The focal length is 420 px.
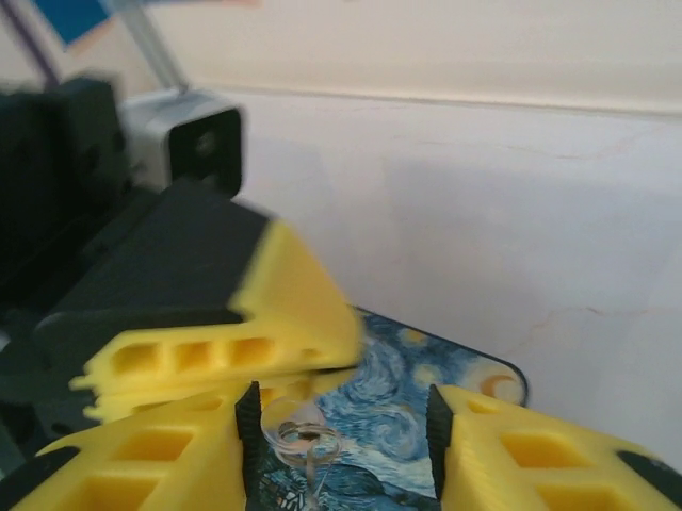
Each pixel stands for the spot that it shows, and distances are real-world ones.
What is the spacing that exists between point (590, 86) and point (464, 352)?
1.216 ft

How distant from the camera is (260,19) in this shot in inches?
23.01

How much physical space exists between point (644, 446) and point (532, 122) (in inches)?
12.86

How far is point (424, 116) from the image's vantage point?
0.502m

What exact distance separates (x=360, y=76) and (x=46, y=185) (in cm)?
53.9

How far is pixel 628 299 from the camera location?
0.300 m

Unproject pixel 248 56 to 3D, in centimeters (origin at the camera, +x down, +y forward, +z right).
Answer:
(-31.1, 65.1, -14.1)

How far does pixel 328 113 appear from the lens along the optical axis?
1.854 ft

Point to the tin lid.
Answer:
(306, 432)

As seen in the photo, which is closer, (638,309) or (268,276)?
(268,276)

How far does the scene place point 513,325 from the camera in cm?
31.1

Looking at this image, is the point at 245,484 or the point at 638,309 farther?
the point at 638,309

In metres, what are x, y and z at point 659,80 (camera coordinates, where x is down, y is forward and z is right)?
(-0.171, 0.405, 0.313)

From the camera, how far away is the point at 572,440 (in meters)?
0.067

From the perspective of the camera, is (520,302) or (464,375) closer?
(464,375)

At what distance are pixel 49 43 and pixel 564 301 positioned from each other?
2.453 feet

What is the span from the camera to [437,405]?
0.294ft

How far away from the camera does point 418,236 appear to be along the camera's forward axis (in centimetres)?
38.8
